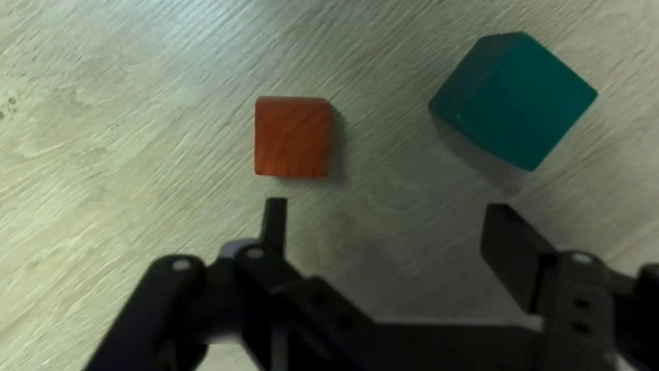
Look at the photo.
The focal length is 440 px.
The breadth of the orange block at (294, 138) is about 4.0 cm.
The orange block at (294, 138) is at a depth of 22.6 cm.
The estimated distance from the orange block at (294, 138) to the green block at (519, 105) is 11.0 cm.
